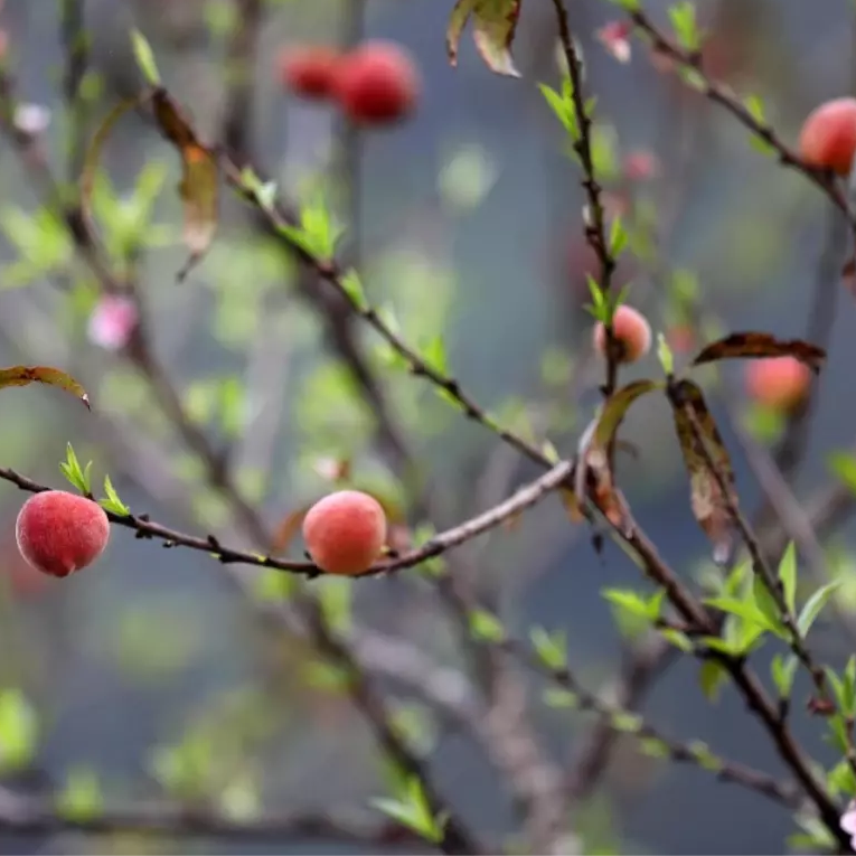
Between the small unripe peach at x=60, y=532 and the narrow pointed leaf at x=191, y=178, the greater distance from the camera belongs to the narrow pointed leaf.
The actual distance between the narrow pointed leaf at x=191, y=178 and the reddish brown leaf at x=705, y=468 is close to 21 cm.
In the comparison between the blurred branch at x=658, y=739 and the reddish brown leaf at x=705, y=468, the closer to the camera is the reddish brown leaf.
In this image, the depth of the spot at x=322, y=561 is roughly 57 cm.
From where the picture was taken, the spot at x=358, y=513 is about 57 cm away.
